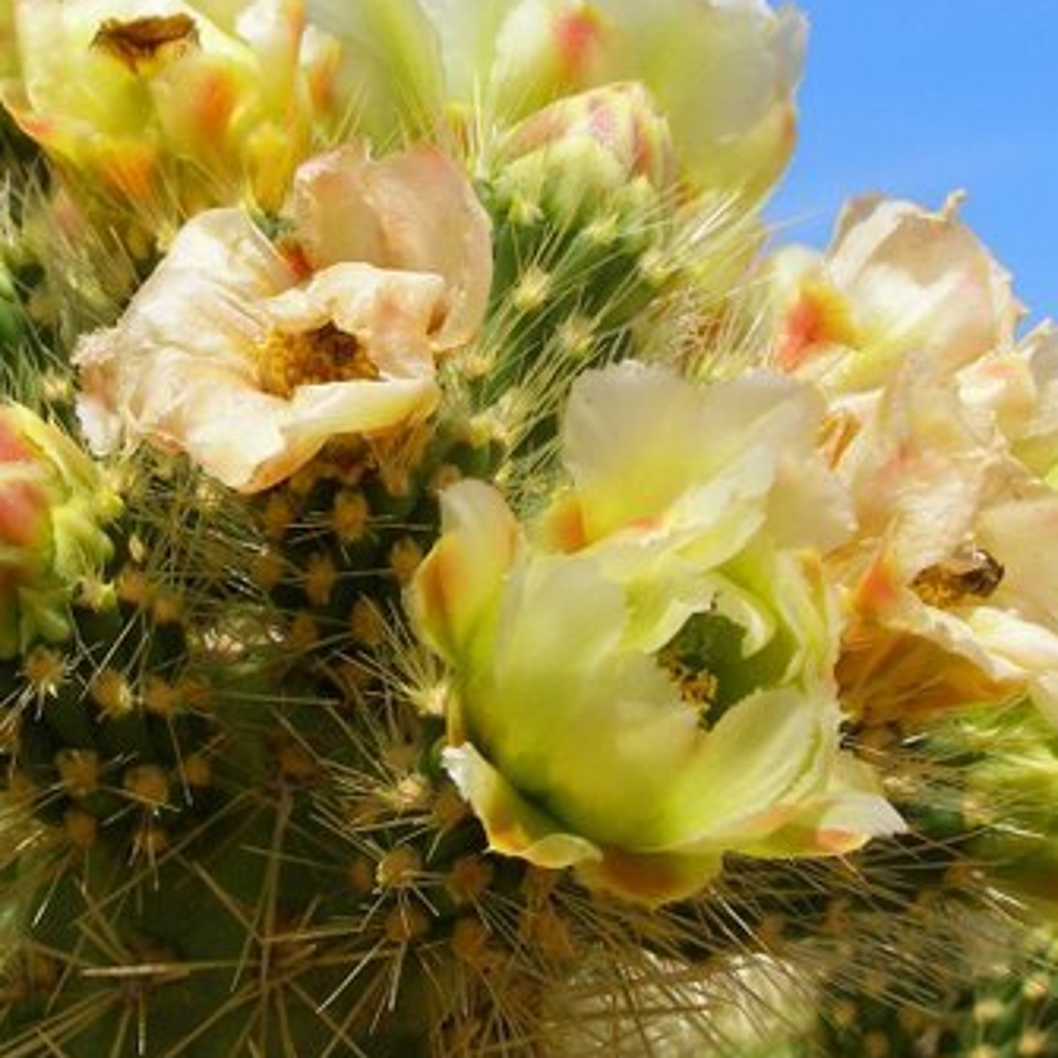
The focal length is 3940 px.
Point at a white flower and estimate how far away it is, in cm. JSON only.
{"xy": [652, 642], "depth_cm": 26.5}
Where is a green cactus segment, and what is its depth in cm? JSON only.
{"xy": [216, 961], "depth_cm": 29.2}
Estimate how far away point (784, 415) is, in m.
0.270
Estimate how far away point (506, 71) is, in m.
0.315
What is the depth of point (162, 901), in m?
0.294
